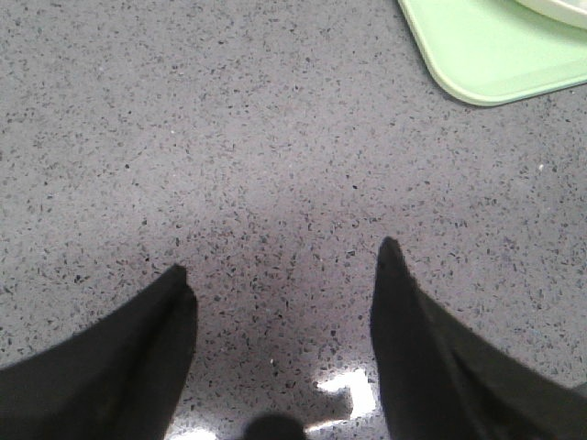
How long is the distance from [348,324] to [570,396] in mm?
159

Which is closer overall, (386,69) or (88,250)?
(88,250)

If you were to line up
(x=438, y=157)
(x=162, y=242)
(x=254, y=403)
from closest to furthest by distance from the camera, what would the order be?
1. (x=254, y=403)
2. (x=162, y=242)
3. (x=438, y=157)

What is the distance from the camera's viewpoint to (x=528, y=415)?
0.209 ft

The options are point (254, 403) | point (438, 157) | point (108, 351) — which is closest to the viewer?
point (108, 351)

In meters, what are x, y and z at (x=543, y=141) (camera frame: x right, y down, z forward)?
(0.146, -0.034, 0.266)

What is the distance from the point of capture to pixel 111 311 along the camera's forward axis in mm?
217

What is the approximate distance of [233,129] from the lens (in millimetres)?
253

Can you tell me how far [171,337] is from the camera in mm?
96

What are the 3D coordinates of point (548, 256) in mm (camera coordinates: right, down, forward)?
(136, 30, 244)

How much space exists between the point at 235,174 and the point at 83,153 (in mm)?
81

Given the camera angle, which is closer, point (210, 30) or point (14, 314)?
point (14, 314)

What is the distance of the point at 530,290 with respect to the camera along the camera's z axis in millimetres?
237

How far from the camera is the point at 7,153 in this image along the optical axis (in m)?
0.238

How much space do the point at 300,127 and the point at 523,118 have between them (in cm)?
13.4

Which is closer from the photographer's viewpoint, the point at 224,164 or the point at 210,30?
the point at 224,164

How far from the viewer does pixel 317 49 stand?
0.903ft

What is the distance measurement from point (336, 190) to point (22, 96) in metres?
0.180

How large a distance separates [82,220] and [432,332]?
19.7 centimetres

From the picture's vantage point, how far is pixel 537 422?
0.204ft

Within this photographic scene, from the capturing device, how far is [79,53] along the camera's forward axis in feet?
0.855

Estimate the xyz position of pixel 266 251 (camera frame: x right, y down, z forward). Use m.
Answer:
(-0.014, 0.027, 0.232)

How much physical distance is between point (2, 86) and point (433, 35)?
25.3 centimetres
